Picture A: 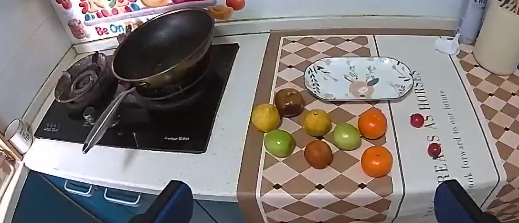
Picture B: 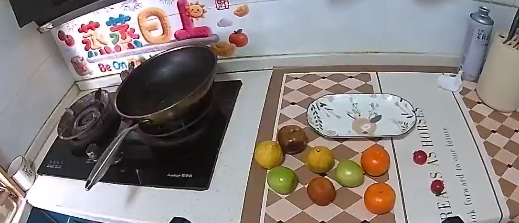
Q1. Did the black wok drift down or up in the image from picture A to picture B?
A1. Down.

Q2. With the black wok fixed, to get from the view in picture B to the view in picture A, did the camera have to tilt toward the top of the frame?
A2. No.

